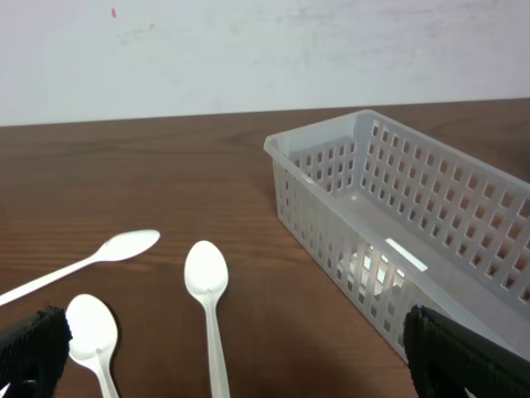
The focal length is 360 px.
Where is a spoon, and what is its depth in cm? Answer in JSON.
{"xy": [127, 243], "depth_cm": 35.9}
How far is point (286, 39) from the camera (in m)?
0.532
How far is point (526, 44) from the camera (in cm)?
52.7
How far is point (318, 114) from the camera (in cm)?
58.2
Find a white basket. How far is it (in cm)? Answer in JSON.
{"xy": [395, 206], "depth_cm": 36.2}
